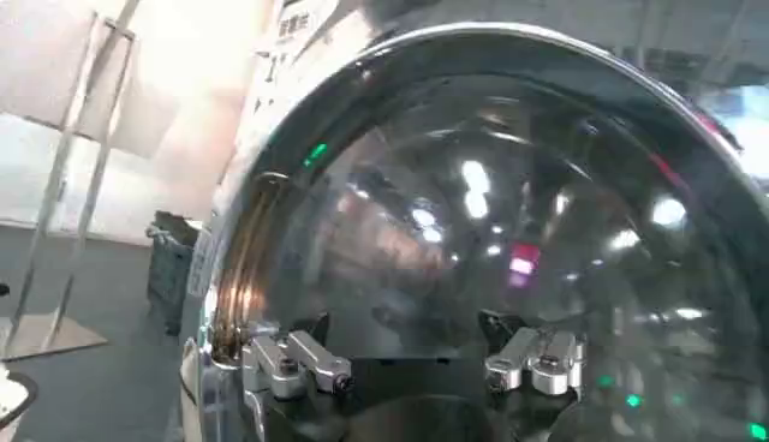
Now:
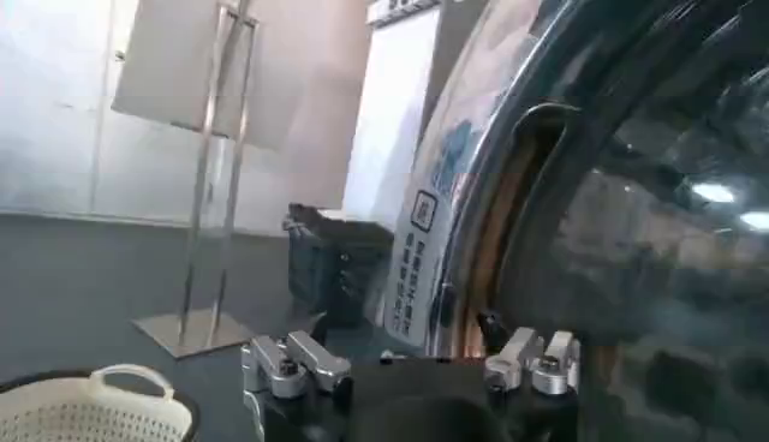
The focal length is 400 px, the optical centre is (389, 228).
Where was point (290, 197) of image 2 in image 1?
[159, 205]
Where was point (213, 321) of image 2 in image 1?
[52, 324]
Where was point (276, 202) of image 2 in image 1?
[143, 209]
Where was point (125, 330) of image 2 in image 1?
out of view
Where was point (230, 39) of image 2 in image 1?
[105, 45]
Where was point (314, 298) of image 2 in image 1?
[171, 304]
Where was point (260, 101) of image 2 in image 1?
[132, 109]
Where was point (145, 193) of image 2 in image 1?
out of view
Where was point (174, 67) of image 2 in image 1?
[37, 64]
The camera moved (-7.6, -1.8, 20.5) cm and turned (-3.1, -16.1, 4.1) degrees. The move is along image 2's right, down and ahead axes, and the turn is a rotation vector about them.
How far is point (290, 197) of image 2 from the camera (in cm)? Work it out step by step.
In image 1: (159, 205)
Lens distortion: small
Corrected for the turn = (159, 205) rotated by (3.1, 16.1, -4.1) degrees = (289, 198)
Parallax in x = 289 - 290 = -1 px, too small to triangulate
Depth by eye: about 297.4 cm
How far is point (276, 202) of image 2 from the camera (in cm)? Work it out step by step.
In image 1: (143, 209)
Lens distortion: small
Corrected for the turn = (143, 209) rotated by (3.1, 16.1, -4.1) degrees = (276, 203)
Parallax in y = 203 - 202 = 1 px, too small to triangulate
Depth by eye: about 292.6 cm
